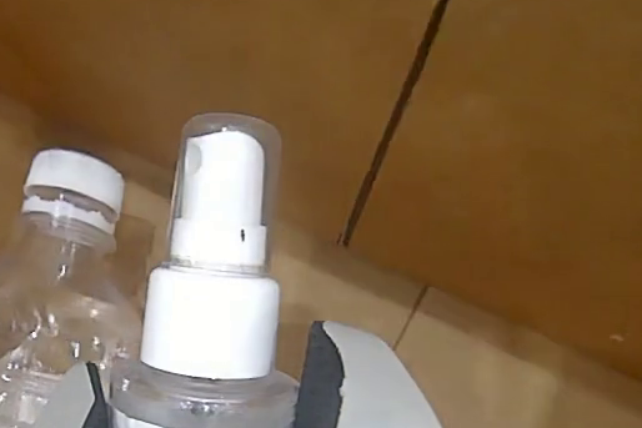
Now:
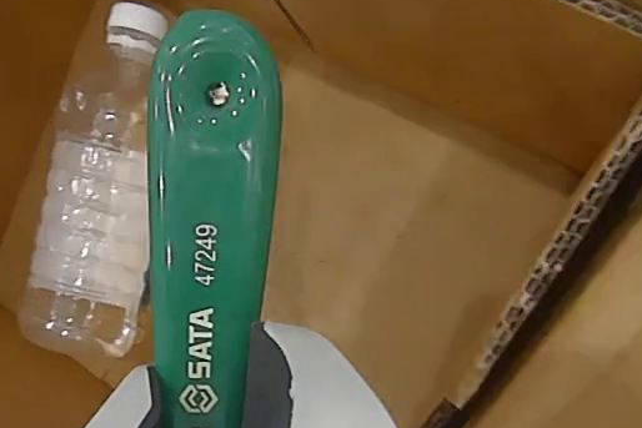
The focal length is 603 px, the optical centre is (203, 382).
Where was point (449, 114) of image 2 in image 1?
[571, 339]
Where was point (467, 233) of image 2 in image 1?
out of view
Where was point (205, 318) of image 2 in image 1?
out of view
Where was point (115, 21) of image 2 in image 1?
[40, 178]
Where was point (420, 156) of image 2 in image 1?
[516, 391]
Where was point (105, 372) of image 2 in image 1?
out of view
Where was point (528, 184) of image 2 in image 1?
out of view
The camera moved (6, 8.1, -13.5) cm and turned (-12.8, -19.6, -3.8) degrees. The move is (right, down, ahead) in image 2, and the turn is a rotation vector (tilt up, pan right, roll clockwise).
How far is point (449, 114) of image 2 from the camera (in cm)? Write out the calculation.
Same point in image 1: (571, 339)
Lens distortion: too large to triangulate
Estimated depth ≈ 26.2 cm
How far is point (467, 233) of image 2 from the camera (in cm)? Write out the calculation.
Same point in image 1: out of view, so can't triangulate
Estimated depth ≈ 27.7 cm
